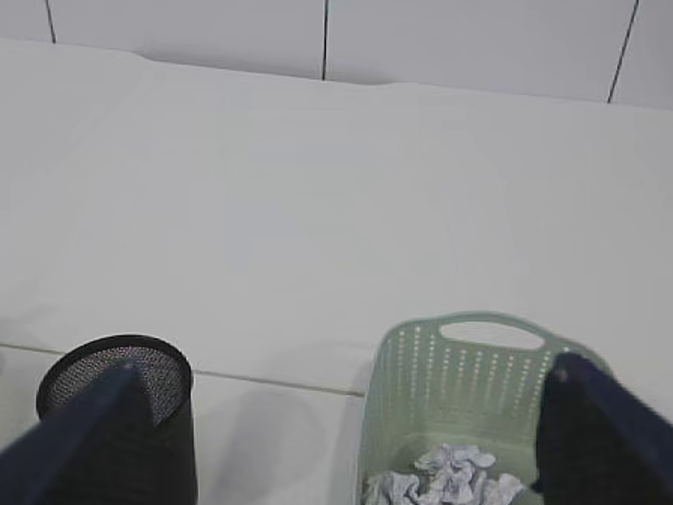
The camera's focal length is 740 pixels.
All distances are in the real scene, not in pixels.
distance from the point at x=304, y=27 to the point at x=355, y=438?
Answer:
65.1 centimetres
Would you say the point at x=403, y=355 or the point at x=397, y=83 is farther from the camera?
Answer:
The point at x=397, y=83
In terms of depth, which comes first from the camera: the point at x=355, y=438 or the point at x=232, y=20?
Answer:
The point at x=355, y=438
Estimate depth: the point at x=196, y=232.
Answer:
72.6 centimetres
